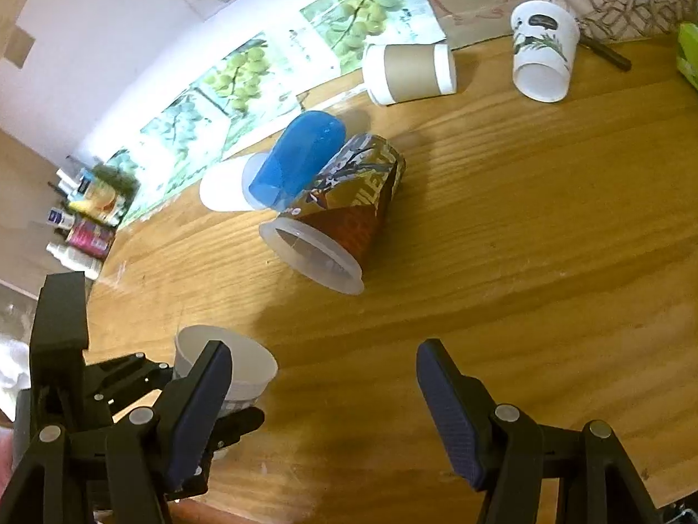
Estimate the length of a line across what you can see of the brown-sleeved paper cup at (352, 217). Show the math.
Actual size ≈ 12.7 cm
Edge pixels: (298, 271), (404, 167)
Apparent size = √((404 − 298)² + (271 − 167)²) = 148 px
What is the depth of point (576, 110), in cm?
22.1
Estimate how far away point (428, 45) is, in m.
0.273
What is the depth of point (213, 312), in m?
0.355
